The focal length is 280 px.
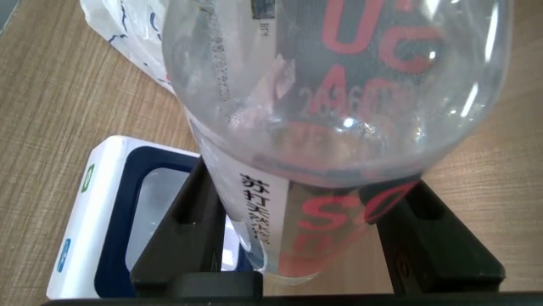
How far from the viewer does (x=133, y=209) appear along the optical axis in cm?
18.9

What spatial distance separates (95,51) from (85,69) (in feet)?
0.056

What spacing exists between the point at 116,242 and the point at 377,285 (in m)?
0.279

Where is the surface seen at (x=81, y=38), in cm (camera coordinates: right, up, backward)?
(-14.1, 8.5, -20.3)

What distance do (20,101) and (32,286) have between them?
115mm

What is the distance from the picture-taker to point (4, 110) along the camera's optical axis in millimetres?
171

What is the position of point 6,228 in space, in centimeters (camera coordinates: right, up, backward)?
(-15.9, -4.5, -16.4)

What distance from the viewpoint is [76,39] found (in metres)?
0.202

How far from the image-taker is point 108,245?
17.0 cm

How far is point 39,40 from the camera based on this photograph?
188 millimetres

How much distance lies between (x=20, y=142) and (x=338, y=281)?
297mm

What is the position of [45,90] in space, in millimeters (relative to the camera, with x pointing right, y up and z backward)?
(-152, 42, -184)

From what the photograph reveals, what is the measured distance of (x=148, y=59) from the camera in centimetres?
21.2

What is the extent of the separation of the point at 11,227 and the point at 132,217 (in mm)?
67

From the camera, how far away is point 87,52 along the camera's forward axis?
204 millimetres

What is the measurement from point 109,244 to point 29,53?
0.139m

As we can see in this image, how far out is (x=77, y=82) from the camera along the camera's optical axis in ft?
0.644

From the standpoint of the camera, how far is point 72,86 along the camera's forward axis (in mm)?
194
